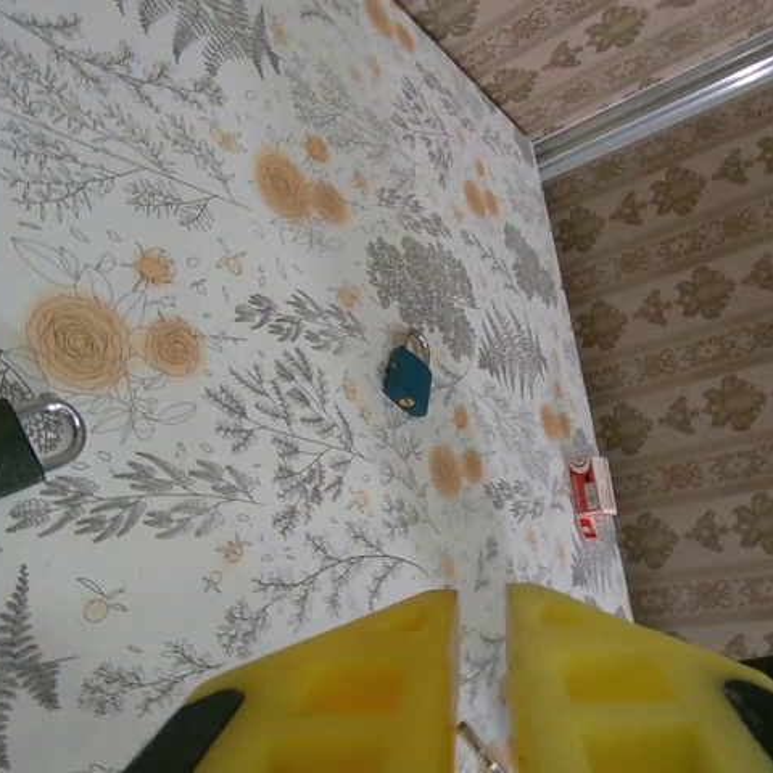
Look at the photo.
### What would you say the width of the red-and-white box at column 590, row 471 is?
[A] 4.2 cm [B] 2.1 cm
[A]

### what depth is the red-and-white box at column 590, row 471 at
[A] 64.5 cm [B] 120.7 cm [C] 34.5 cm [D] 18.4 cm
[A]

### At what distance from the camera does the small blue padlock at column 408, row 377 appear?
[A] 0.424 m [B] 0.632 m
[A]

